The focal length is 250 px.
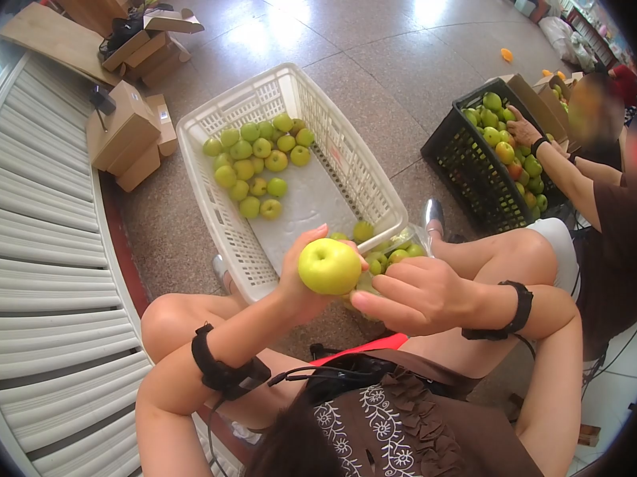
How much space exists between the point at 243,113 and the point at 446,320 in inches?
27.86

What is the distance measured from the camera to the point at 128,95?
1.882 feet

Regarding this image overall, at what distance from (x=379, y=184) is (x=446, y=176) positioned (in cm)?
40.8

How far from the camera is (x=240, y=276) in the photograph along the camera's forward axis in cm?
47.5

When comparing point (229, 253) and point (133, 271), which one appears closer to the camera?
point (229, 253)

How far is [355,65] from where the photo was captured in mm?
837

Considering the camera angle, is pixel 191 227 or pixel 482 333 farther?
pixel 191 227

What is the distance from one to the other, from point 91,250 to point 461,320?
0.905 meters

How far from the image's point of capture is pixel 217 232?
478mm

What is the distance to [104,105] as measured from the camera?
52.4cm

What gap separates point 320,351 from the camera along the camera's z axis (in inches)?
27.68

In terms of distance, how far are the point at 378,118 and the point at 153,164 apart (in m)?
0.865

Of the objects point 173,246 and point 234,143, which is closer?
point 234,143

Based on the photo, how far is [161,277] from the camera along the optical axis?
29.34 inches

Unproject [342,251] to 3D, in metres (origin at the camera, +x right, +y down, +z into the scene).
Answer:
(0.021, 0.012, 0.215)

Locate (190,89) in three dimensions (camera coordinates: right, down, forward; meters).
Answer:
(-0.585, -0.693, 0.862)

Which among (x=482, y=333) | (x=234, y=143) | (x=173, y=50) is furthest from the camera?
(x=173, y=50)

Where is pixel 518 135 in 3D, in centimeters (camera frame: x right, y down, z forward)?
(59.4, -29.2, 48.5)

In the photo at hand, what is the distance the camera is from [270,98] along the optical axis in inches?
24.60

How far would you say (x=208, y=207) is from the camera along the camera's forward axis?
0.497m

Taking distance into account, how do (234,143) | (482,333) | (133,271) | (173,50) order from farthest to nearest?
(173,50) > (133,271) > (234,143) > (482,333)

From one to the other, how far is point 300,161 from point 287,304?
0.586 meters

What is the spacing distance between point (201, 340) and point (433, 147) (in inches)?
31.96
